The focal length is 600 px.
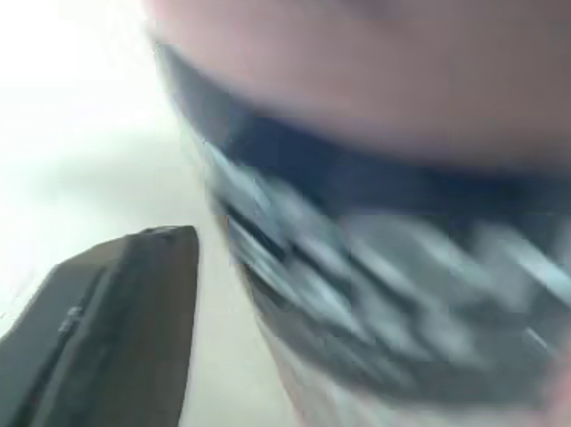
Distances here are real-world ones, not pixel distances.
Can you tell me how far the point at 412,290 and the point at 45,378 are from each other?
37 millimetres

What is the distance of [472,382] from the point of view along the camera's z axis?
0.208ft

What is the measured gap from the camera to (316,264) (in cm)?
6.2

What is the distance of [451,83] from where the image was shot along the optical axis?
0.056 m

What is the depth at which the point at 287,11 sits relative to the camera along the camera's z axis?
0.059 meters

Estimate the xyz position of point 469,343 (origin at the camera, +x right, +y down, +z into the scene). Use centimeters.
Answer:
(1.8, 1.3, 5.8)

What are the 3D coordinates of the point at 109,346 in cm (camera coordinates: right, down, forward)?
(-1.8, 1.4, 6.5)

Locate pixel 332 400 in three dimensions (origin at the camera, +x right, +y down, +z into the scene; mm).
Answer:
(6, 25, 79)

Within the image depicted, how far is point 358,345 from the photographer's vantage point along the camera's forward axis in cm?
6.6

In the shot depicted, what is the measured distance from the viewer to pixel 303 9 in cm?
5.8

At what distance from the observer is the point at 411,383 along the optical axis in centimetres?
6.5

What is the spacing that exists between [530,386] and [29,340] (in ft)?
0.181

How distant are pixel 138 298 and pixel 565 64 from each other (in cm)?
5.3

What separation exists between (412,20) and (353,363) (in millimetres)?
38

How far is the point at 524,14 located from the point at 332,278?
1.25 inches

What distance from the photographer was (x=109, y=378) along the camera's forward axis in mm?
64

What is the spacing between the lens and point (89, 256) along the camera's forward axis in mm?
78
